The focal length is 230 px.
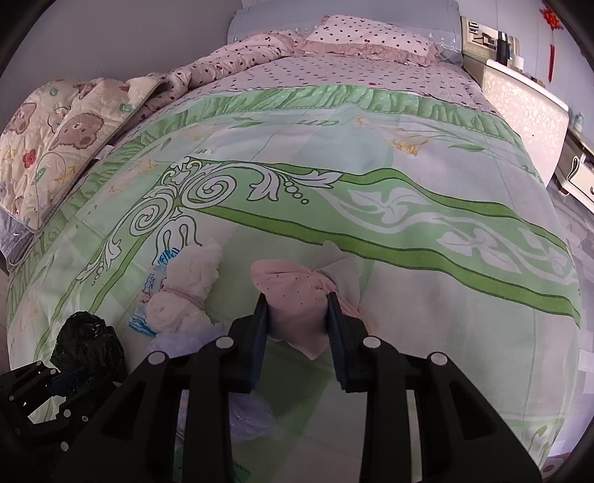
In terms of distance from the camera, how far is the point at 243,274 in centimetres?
16.8

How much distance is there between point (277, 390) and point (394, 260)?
115mm

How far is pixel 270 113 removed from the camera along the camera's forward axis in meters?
0.390

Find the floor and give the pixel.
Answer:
[572,223]

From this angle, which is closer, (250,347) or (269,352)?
(250,347)

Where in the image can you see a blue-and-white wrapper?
(149, 297)

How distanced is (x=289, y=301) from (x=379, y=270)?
71 millimetres

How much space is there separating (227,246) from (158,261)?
0.066m

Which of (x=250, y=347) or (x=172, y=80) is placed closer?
(x=250, y=347)

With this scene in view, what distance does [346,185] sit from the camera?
0.211m

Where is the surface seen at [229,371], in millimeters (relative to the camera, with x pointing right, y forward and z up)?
(-24, 67, -45)

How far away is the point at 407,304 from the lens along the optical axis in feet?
0.420

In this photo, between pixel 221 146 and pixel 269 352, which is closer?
pixel 269 352

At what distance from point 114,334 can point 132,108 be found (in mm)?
891

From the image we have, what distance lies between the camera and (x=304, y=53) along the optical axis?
40.05 inches

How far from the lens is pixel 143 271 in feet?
0.607

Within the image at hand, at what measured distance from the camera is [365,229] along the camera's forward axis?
0.175 m

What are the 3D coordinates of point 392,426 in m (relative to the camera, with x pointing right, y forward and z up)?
(0.025, 0.041, -0.048)

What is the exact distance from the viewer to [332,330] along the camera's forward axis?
0.097 metres
